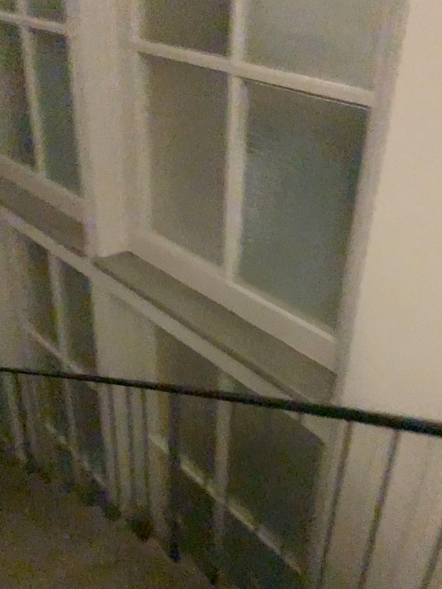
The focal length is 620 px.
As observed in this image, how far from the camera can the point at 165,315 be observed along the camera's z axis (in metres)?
2.67

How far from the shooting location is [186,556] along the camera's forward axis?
263 cm

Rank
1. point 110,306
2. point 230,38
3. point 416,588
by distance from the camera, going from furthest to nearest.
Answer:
point 110,306 → point 230,38 → point 416,588

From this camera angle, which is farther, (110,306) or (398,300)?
(110,306)

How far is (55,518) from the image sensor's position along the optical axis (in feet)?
11.5

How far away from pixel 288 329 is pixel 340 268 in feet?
1.33

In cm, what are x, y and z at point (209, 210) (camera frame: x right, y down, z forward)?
(-5, -36, 265)

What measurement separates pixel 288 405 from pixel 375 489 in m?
0.39

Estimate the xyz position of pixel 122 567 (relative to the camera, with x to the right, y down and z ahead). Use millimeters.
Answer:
(-441, 1222, 2730)

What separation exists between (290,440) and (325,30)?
1374 mm

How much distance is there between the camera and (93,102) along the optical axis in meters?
2.76

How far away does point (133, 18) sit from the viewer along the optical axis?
2.55 m

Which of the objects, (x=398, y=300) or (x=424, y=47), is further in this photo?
(x=398, y=300)

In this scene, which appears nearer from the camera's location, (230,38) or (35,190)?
(230,38)

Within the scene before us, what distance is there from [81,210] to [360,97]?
1.67m

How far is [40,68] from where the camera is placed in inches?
132

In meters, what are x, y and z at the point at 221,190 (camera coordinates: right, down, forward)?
(0.00, -0.42, 2.51)

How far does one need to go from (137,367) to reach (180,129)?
139 centimetres

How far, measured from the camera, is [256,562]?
7.29 ft

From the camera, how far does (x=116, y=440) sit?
12.3ft

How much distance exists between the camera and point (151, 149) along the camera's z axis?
9.11 ft

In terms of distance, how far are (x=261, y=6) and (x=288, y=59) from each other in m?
0.18

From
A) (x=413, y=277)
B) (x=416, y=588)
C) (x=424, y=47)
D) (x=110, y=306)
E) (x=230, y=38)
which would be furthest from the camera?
(x=110, y=306)
